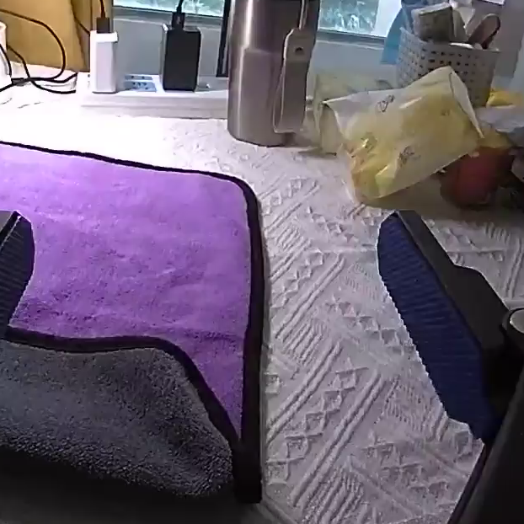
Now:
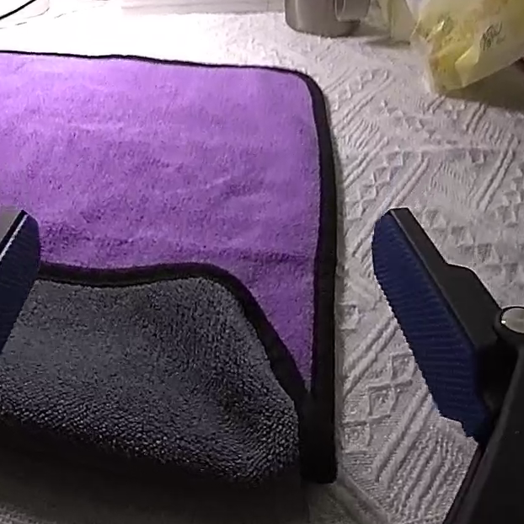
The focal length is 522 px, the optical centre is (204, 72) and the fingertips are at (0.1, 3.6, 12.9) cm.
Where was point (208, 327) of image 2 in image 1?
[161, 385]
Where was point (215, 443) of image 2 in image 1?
[167, 470]
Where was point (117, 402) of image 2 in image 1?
[91, 438]
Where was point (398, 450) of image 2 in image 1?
[310, 484]
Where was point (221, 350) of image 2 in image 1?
[171, 402]
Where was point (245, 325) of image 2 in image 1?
[189, 385]
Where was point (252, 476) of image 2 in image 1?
[196, 495]
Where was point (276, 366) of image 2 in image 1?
[214, 417]
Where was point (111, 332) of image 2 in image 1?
[81, 387]
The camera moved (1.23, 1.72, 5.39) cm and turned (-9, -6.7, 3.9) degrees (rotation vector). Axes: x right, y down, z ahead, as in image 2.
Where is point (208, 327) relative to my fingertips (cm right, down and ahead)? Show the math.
In image 1: (161, 385)
Lens distortion: too large to triangulate
Depth ≈ 16.3 cm
Right of the camera ≈ 0.1 cm
Down from the camera ≈ 8.7 cm
Offset = (right, down, depth) − fingertips = (0.1, 8.7, 16.3) − (0.1, 3.6, 12.9) = (0.0, 5.1, 3.4) cm
If I closed now, would that point be between the fingertips? no
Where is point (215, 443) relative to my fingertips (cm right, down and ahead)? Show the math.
In image 1: (167, 470)
Lens distortion: too large to triangulate
Depth ≈ 12.6 cm
Right of the camera ≈ 0.3 cm
Down from the camera ≈ 11.0 cm
Offset = (right, down, depth) − fingertips = (0.3, 11.0, 12.6) − (0.1, 3.6, 12.9) = (0.2, 7.4, -0.3) cm
If I closed now, would that point be between the fingertips? no
